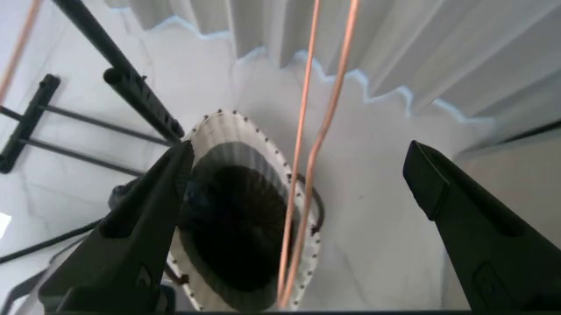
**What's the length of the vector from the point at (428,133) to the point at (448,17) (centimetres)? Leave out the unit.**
54.1

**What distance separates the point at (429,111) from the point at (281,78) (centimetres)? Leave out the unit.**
64.9

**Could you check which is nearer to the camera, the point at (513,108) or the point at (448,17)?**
point at (448,17)

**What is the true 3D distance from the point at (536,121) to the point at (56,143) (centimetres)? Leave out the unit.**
180.9

